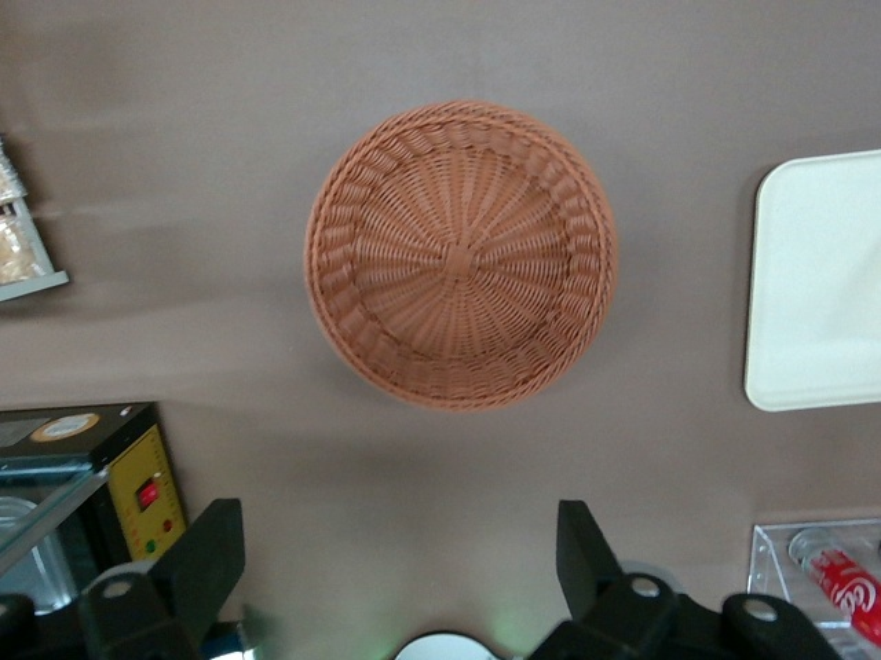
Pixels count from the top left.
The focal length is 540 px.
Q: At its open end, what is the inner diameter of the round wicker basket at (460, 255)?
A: around 273 millimetres
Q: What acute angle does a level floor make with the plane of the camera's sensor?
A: around 18°
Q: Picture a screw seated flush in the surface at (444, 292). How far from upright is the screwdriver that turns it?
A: around 0°
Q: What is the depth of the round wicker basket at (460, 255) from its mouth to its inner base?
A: around 48 millimetres
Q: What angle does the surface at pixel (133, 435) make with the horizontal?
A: around 88°
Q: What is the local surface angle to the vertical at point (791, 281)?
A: around 90°
